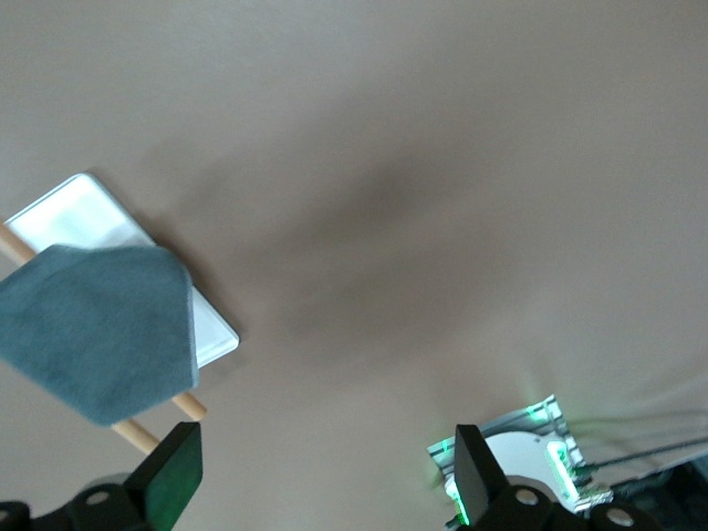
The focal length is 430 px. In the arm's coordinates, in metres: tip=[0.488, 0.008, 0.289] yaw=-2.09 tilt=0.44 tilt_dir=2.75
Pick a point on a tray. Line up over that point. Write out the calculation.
Tray: at (77, 210)
Where the gripper would land: (328, 181)
Error right in the picture ≈ -0.247 m
Error up in the picture ≈ -0.019 m
Picture right, in the arm's axes = (cos(yaw), sin(yaw)) = (cos(-2.09), sin(-2.09)) = (-0.496, -0.868)
Picture up, in the arm's axes = (-sin(yaw), cos(yaw)) = (0.868, -0.496)
Move = error right × picture right + error up × picture up = -0.247 × (-0.496, -0.868) + (-0.019) × (0.868, -0.496) = (0.106, 0.224) m
Goal = tip + move = (0.488, 0.008) + (0.106, 0.224) = (0.594, 0.232) m
Length of the move = √(0.106² + 0.224²) = 0.248 m
Lined up to begin with (within 0.02 m)? 0.248 ≥ 0.02, so no
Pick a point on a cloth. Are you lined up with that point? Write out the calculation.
Cloth: at (100, 332)
Where the gripper would land: (328, 181)
Error right in the picture ≈ -0.196 m
Error up in the picture ≈ -0.086 m
Picture right, in the arm's axes = (cos(yaw), sin(yaw)) = (cos(-2.09), sin(-2.09)) = (-0.496, -0.868)
Picture up, in the arm's axes = (-sin(yaw), cos(yaw)) = (0.868, -0.496)
Move = error right × picture right + error up × picture up = -0.196 × (-0.496, -0.868) + (-0.086) × (0.868, -0.496) = (0.023, 0.213) m
Goal = tip + move = (0.488, 0.008) + (0.023, 0.213) = (0.511, 0.221) m
Length of the move = √(0.023² + 0.213²) = 0.214 m
Lined up (within 0.02 m)? 0.214 ≥ 0.02, so no
